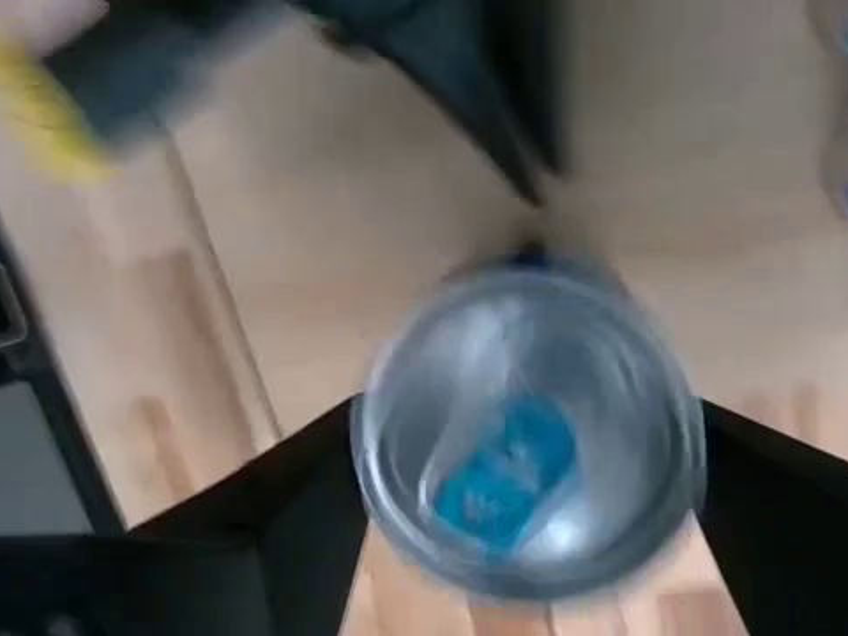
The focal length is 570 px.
Prompt: Does the blue pull-tab at pixel [490, 495] have a width larger than 3 cm?
Response: no

Prompt: Please estimate the real-world length of the blue pull-tab at pixel [490, 495], taking its longest visible dimension. Roughly is fine.
Response: around 2 cm

Prompt: How far away from the viewer does the blue pull-tab at pixel [490, 495] sit? Roughly is fine.
Response: around 8 cm

